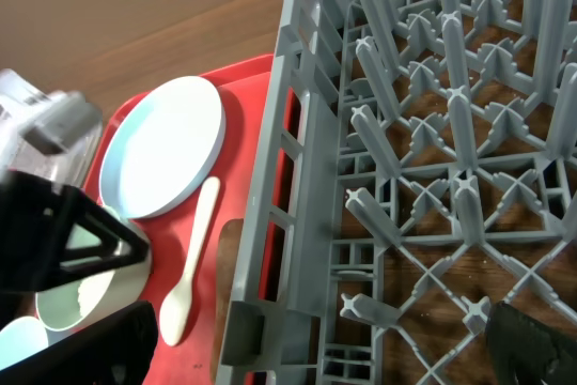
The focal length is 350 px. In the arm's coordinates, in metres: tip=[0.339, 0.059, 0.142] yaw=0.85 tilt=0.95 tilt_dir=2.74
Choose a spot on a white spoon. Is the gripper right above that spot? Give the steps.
White spoon: at (176, 305)
Spot straight below the gripper: (413, 342)
Gap right in the picture ≈ -0.208 m
Gap up in the picture ≈ 0.033 m
Picture right, in the arm's axes = (cos(yaw), sin(yaw)) = (cos(0.85), sin(0.85)) = (0.660, 0.751)
Picture up, in the arm's axes = (-sin(yaw), cos(yaw)) = (-0.751, 0.660)
Move = gap right × picture right + gap up × picture up = -0.208 × (0.660, 0.751) + 0.033 × (-0.751, 0.660) = (-0.162, -0.134) m
Target = tip + move = (0.339, 0.059) + (-0.162, -0.134) = (0.177, -0.075) m
Distance to move = √((-0.162)² + (-0.134)²) = 0.210 m
Lined up (within 0.02 m)? 0.210 ≥ 0.02, so no
